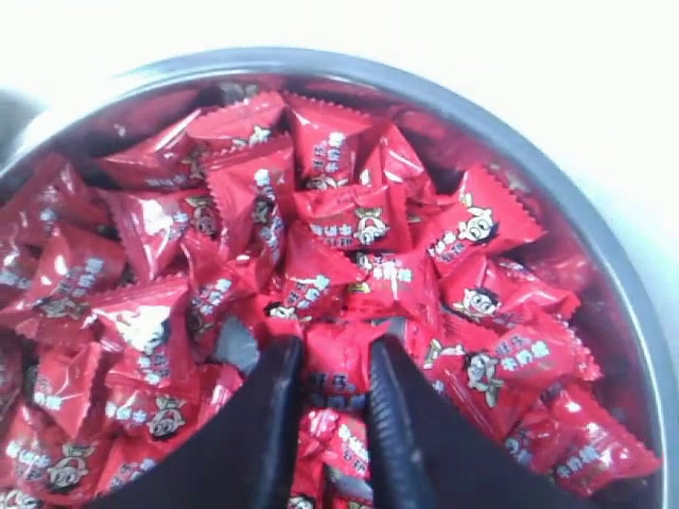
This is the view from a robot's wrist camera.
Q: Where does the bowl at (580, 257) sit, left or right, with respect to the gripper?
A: Confirmed: right.
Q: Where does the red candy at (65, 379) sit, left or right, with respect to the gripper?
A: Confirmed: left.
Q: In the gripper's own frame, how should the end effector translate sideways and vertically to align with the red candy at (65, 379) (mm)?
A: It's 85 mm to the left and 30 mm down.
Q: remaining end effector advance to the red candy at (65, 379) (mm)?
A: Estimated 39 mm.
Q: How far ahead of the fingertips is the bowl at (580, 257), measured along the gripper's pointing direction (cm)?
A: Estimated 4.1 cm.
